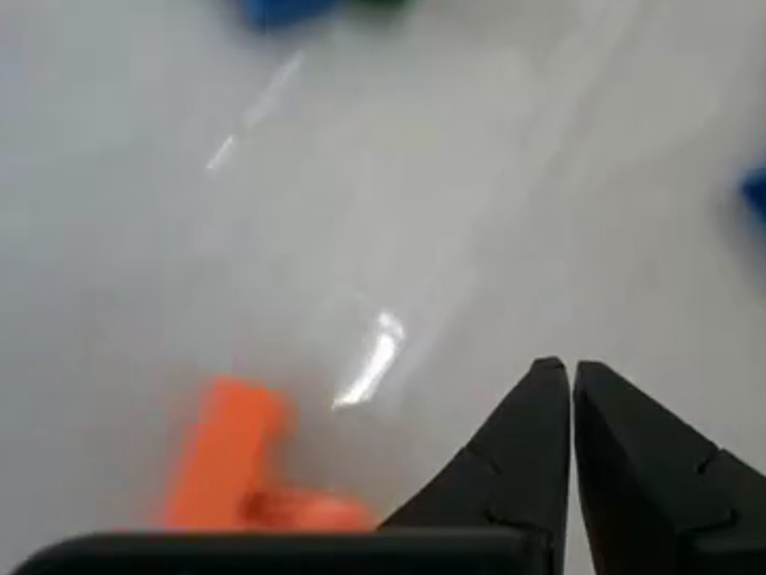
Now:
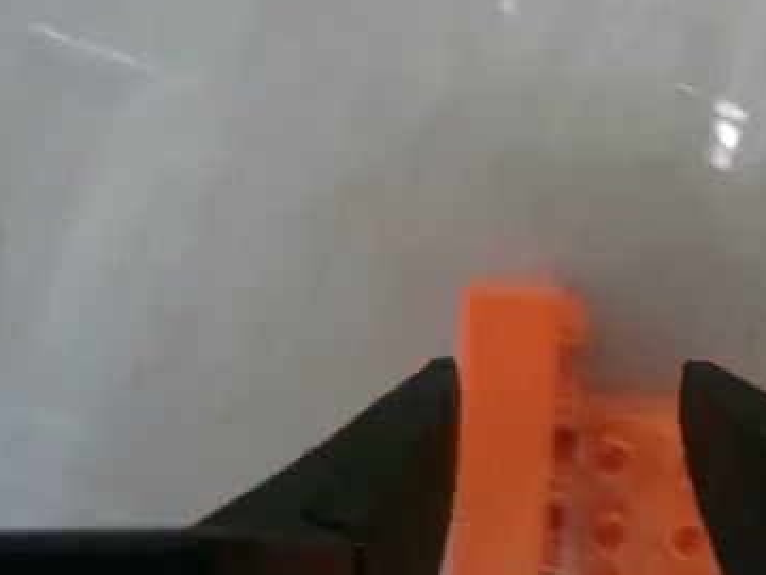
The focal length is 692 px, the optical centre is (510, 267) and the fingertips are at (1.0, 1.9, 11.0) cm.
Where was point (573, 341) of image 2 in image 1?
[277, 431]
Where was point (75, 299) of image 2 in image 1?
out of view
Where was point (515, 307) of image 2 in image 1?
[246, 399]
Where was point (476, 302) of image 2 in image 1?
[220, 391]
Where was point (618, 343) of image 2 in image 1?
[297, 450]
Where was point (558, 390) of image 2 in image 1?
[260, 460]
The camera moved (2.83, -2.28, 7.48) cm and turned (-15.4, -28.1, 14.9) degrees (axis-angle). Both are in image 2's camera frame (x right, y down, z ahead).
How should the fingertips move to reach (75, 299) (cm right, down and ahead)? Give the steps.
In image 1: out of view, so can't triangulate
Estimated depth ≈ 17.2 cm
Right of the camera = (x - centre x) · depth / focal length = (75 - 510) · 17.2 / 692 = -10.8 cm
Down from the camera = (y - centre y) · depth / focal length = (299 - 267) · 17.2 / 692 = 0.8 cm
Offset = (right, down, depth) - fingertips = (-10.8, 0.8, 17.2) - (1.0, 1.9, 11.0) = (-11.8, -1.1, 6.2) cm
Is that point where the fingertips would close? no
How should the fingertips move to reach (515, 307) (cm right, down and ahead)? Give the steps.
In image 1: (246, 399)
Lens distortion: small
With the camera's turn undone = (246, 399) rotated by (15.4, 28.1, -14.9) degrees = (613, 224)
Shift in x = 613 - 515 = 98 px
Pixels from centre = 613 - 510 = 103 px
Depth = (focal length · move right - pixels from centre · move ahead) / shift = (692 · 2.83 - 103 · 7.48) / 98 = (1958.36 - 770.44) / 98 = 1187.92 / 98 = 12.1 cm
Right of the camera = (x - centre x) · depth / focal length = (515 - 510) · 12.1 / 692 = 0.1 cm
Down from the camera = (y - centre y) · depth / focal length = (307 - 267) · 12.1 / 692 = 0.7 cm
Offset = (right, down, depth) - fingertips = (0.1, 0.7, 12.1) - (1.0, 1.9, 11.0) = (-0.9, -1.2, 1.1) cm
Is that point where the fingertips would close? maybe
